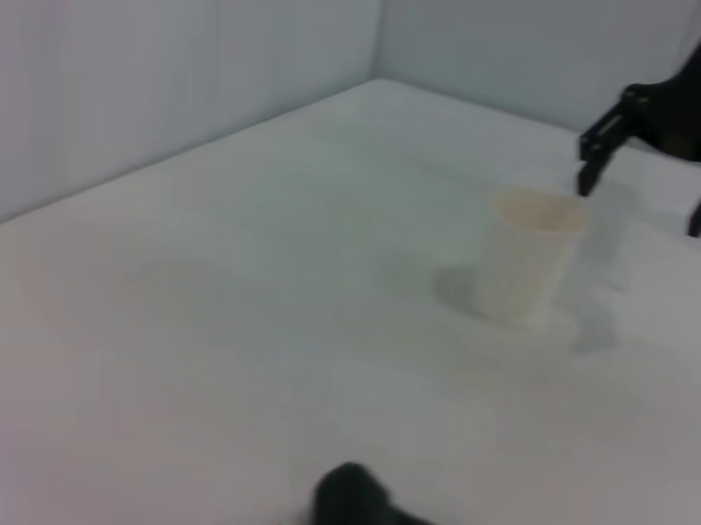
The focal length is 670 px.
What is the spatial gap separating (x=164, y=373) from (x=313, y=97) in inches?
20.45

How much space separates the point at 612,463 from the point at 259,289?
0.240 m

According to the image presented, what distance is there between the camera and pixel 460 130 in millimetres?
802

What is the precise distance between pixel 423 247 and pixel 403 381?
17.1 cm

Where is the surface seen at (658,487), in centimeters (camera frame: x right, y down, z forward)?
(16.6, 11.7, 35.4)

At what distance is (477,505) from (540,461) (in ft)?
0.173

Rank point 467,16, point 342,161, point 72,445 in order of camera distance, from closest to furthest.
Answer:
point 72,445 → point 342,161 → point 467,16

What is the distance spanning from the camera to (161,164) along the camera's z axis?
0.596 metres

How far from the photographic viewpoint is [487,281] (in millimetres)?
451

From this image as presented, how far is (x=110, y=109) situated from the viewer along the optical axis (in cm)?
52.9

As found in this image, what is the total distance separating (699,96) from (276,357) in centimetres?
30.9

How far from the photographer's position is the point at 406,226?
0.568 meters

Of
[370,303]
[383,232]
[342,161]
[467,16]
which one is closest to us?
[370,303]

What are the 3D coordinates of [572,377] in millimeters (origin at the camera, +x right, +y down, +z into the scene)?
(144, 71, 424)

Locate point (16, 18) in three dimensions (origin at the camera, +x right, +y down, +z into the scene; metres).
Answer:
(-0.207, -0.158, 0.428)

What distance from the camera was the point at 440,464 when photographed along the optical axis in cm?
34.4

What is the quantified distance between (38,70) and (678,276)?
51.9 cm

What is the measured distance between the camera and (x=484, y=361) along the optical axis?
0.424 meters

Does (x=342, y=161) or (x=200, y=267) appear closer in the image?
(x=200, y=267)

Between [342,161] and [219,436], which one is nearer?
[219,436]

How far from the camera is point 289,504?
30.9cm

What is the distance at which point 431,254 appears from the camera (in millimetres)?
533
